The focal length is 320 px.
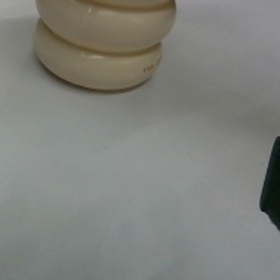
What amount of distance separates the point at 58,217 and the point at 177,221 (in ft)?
0.210

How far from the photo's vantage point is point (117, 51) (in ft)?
0.707

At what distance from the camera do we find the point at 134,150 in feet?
0.688

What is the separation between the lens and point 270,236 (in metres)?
0.193

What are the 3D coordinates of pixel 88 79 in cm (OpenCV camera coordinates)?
(-3.7, -4.3, 22.6)

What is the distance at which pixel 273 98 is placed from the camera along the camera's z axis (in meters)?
0.299

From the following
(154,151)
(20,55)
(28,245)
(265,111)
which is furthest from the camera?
(265,111)

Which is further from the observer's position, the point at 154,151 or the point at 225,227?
the point at 154,151

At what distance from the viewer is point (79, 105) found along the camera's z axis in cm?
22.5

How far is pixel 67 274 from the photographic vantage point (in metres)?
0.142

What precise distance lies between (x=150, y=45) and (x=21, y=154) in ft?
0.382

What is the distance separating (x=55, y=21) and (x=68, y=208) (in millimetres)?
122

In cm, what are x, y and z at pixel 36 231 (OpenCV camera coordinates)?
(-5.1, 4.5, 15.2)

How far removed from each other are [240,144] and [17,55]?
0.599ft

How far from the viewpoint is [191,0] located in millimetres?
421

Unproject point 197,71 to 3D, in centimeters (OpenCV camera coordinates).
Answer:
(4.9, -6.1, 30.0)

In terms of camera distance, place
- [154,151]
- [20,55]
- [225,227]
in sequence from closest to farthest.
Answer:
1. [225,227]
2. [154,151]
3. [20,55]

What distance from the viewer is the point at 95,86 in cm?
23.1

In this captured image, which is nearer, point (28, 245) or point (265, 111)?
point (28, 245)

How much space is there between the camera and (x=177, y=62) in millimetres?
303

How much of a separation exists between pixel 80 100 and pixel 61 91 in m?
0.016

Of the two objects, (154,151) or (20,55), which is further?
(20,55)

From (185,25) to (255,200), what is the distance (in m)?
0.224
